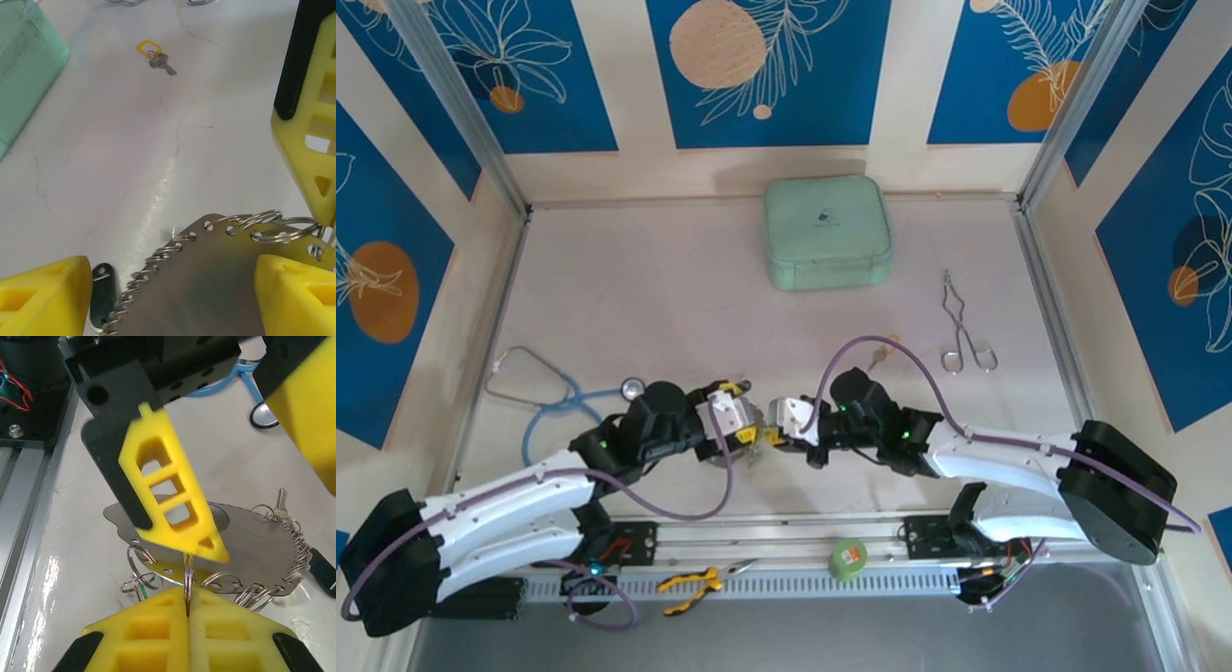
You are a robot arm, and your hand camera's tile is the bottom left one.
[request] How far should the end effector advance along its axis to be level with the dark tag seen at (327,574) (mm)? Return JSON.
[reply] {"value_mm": 104}
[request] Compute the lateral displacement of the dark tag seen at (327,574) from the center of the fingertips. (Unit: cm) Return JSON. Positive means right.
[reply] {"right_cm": 11.4}
